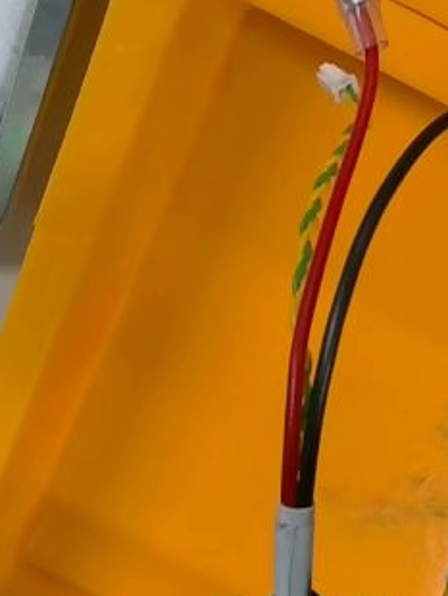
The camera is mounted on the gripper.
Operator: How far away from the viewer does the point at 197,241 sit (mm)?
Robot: Looks like 271 millimetres.
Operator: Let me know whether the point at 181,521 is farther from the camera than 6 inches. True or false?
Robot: True
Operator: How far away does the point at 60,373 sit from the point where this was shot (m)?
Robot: Somewhere near 0.261 metres.
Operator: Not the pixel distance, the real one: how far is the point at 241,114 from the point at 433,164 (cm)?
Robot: They're about 6.5 centimetres apart.
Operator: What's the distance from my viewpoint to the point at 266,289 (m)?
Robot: It's roughly 0.273 metres from the lens.
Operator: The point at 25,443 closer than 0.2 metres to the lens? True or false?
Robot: False
